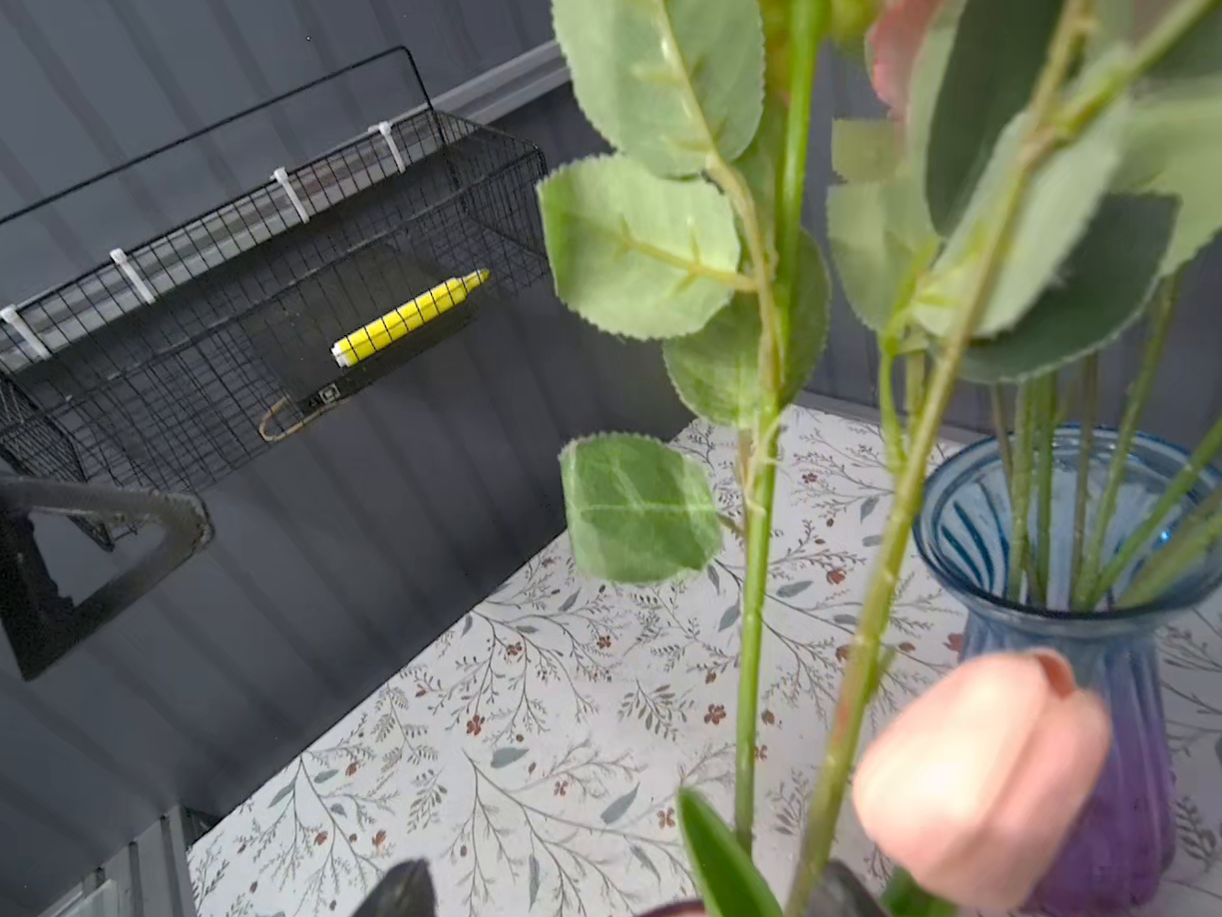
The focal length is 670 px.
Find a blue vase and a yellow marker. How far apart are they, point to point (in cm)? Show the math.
Blue vase: at (1117, 852), depth ≈ 29.7 cm
Yellow marker: at (372, 337), depth ≈ 45.5 cm
Gap in the image plane ≈ 46.4 cm
Depth gap = 45.5 − 29.7 = 15.8 cm
Distance = √(gap in the image plane² + depth gap²) = √(46.4² + 15.8²) = 49.0 cm
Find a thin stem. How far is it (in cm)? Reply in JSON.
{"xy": [1117, 470], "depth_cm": 24.4}
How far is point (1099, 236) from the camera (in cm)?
10.5
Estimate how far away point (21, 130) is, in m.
0.436
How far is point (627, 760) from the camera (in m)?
0.492
